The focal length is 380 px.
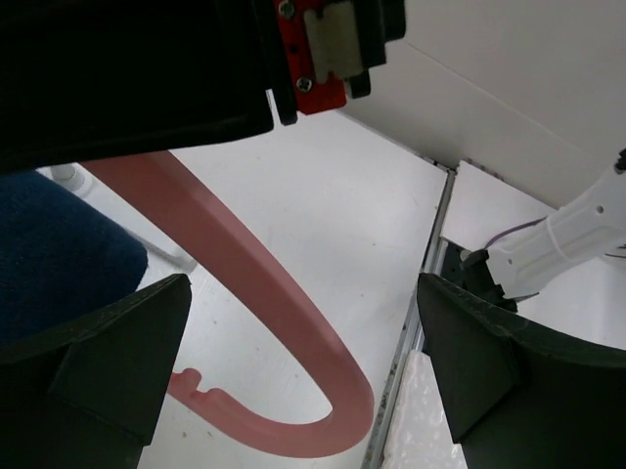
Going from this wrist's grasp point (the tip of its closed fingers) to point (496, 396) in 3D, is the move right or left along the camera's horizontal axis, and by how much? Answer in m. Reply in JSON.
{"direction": "right", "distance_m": 0.047}

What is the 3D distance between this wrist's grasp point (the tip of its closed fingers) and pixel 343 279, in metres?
0.42

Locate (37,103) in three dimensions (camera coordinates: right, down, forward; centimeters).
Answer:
(-5.4, -2.7, 7.4)

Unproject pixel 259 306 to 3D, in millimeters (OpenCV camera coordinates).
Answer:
(-18, 22, 125)

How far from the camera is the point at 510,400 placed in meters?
0.08

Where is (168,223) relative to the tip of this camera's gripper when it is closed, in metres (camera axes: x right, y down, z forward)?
(-0.036, -0.021, -0.042)

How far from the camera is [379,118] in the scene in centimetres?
75.1

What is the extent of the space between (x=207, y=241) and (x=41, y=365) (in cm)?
5.1

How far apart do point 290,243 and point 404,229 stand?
0.20 meters

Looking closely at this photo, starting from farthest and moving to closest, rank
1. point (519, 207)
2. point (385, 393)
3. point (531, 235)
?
point (519, 207) → point (385, 393) → point (531, 235)

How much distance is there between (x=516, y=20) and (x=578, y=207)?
33.3cm

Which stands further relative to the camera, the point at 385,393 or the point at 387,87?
the point at 387,87

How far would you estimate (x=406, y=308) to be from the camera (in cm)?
57.9

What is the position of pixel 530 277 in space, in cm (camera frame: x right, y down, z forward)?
(24.2, 4.2, 42.8)

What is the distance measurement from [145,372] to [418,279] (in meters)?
0.54

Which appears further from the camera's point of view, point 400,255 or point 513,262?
point 400,255

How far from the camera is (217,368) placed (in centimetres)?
46.3

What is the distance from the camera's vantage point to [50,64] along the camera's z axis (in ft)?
0.23

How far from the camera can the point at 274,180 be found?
60.8 centimetres

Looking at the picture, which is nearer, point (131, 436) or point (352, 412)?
point (131, 436)

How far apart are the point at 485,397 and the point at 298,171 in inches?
22.23

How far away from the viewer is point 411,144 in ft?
2.52

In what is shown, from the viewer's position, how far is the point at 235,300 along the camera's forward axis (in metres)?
0.51

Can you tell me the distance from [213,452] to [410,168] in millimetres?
551

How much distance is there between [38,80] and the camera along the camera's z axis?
72mm

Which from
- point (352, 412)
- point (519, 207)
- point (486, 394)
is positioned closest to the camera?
point (486, 394)

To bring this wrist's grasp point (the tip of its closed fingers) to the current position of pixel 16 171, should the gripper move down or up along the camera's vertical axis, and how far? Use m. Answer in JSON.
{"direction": "up", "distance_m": 0.031}
